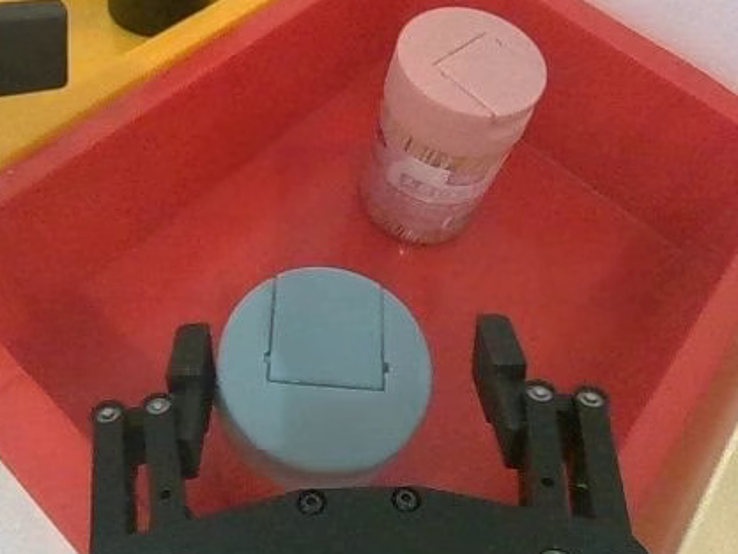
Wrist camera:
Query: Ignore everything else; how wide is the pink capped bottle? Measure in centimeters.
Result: Roughly 4.6 cm
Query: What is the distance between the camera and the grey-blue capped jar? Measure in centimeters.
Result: Roughly 15.6 cm
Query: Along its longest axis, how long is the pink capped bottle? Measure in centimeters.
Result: Roughly 8.9 cm
